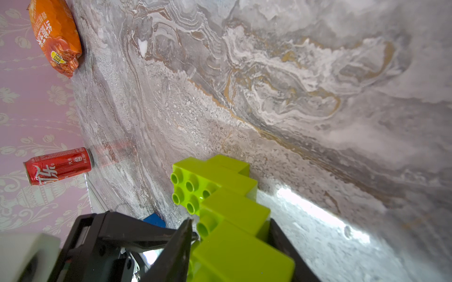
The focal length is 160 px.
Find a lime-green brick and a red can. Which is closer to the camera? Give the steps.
Lime-green brick: at (233, 256), depth ≈ 6.3 cm
Red can: at (50, 167), depth ≈ 37.4 cm
Comparison: 6.3 < 37.4
Closer to the camera: lime-green brick
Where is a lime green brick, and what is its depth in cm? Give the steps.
Position in the image: (226, 206)
Endpoints: (199, 213), (269, 215)
Apparent size = sqrt((269 - 199)^2 + (215 - 213)^2) = 70 px
True size ≈ 3.7 cm
Distance = focal length * true size / apparent size = 160 * 3.7 / 70 = 8.5 cm
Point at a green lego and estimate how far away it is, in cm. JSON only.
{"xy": [198, 176], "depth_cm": 11.3}
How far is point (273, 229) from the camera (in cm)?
8.6
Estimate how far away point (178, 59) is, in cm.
15.5
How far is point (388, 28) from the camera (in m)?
0.070
